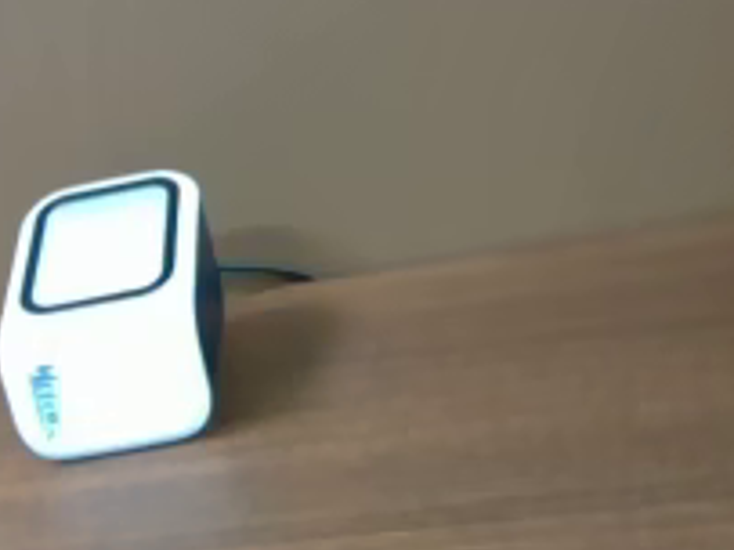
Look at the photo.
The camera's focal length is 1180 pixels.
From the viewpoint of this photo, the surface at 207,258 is 21.8in away.
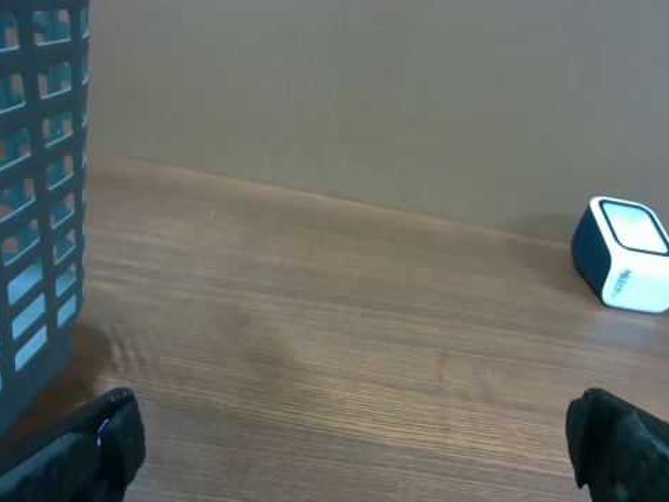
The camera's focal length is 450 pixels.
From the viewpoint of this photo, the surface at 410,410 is 12.8in away.
